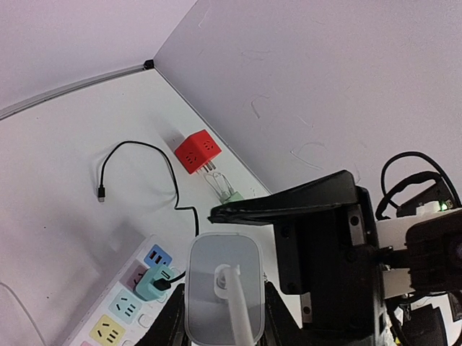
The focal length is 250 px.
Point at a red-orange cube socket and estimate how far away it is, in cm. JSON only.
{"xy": [196, 151], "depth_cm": 46.3}
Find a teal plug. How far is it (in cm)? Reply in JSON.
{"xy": [146, 292], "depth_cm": 25.3}
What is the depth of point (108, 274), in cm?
28.6
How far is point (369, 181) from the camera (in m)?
0.571
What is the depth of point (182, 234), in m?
0.405
